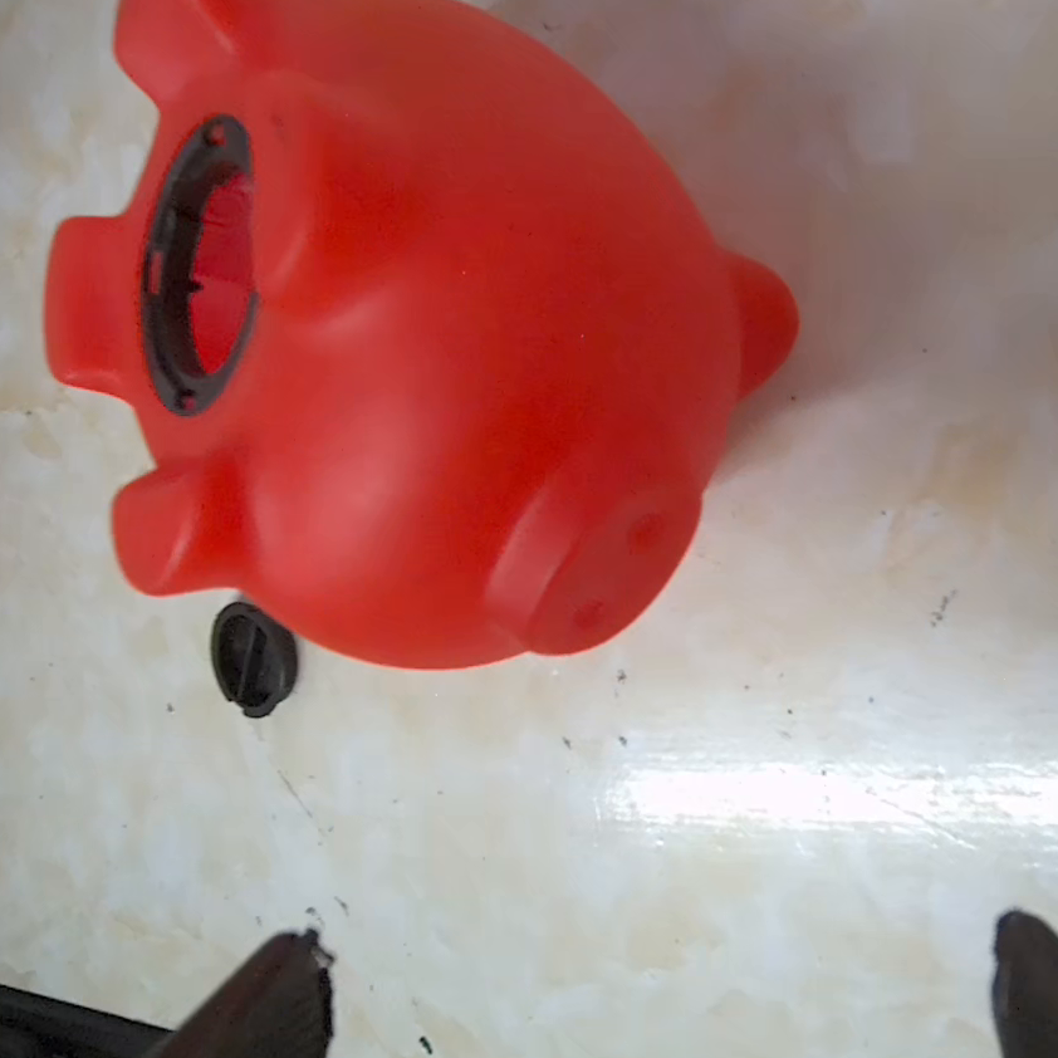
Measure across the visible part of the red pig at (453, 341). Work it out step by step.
Actual size ≈ 12.4 cm
Edge pixels: (58, 232), (728, 417)
Size in pixels = √((728 − 58)² + (417 − 232)²) = 695 px
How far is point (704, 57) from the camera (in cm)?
19.1
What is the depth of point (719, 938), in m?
0.21
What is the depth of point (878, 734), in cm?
18.7
